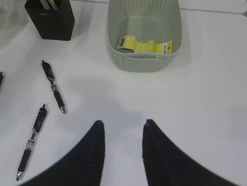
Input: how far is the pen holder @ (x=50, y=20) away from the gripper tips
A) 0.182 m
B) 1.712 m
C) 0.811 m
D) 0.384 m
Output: D
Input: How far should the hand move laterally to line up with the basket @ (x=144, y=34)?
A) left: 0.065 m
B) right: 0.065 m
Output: B
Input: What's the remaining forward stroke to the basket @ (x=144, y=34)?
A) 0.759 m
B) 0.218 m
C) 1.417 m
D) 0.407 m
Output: D
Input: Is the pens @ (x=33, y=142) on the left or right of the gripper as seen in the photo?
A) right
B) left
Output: B
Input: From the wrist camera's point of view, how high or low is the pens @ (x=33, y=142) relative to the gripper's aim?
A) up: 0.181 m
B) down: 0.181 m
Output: B
